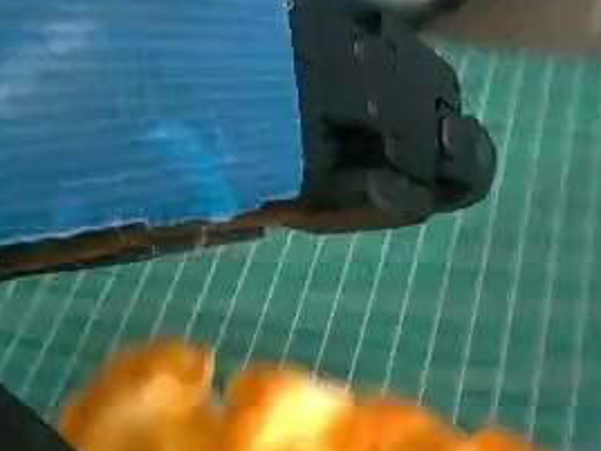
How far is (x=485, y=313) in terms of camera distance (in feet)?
0.800

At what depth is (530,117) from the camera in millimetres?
293

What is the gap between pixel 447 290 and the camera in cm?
25.0

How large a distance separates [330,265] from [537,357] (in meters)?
0.065

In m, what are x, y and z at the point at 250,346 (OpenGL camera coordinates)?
(-0.014, -0.034, -0.242)

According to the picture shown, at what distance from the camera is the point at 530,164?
0.918 feet

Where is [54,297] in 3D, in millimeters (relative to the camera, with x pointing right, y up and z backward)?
(-72, -21, -259)

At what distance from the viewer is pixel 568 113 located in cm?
29.3

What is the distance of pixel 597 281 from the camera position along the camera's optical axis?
24.8 cm

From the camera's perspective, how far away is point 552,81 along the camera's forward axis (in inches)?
11.94

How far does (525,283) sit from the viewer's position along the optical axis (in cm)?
24.9

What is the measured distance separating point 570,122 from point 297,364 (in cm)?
12.6

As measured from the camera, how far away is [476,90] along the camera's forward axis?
303 millimetres

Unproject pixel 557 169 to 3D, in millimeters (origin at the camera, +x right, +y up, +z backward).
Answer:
(80, 17, -277)
